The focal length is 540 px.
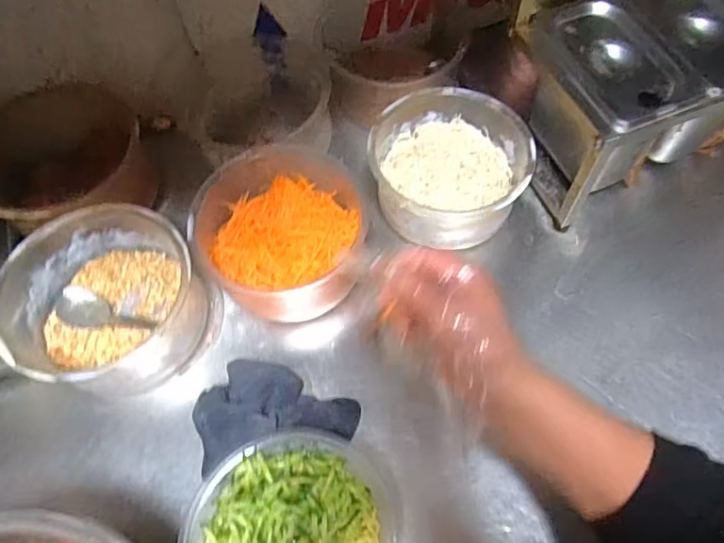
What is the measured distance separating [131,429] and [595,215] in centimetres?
56.0

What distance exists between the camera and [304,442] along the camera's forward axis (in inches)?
18.55

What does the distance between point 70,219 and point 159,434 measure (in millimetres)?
232

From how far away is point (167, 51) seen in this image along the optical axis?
63.9 cm

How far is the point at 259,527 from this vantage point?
43.4 cm

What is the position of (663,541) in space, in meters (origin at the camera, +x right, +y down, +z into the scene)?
(0.192, 0.172, 0.329)

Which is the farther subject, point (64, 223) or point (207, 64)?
point (207, 64)

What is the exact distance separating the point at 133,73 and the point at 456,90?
37.3 centimetres

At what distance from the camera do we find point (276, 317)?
0.574m

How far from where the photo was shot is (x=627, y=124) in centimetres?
48.8

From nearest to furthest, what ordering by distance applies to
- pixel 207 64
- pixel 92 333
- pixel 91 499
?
pixel 91 499
pixel 92 333
pixel 207 64

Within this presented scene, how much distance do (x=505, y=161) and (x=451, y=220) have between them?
113 mm

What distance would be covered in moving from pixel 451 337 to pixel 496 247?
293 millimetres

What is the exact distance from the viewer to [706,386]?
537 millimetres

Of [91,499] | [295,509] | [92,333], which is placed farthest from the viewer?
[92,333]

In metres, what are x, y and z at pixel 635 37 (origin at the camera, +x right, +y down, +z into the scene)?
(0.292, -0.250, 0.552)

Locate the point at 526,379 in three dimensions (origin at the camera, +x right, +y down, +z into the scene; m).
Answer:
(0.108, 0.071, 0.345)

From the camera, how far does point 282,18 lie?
0.662 meters

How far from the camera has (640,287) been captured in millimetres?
586

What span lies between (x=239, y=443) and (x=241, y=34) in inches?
18.45

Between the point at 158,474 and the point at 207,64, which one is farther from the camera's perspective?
the point at 207,64

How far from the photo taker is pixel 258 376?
527 millimetres
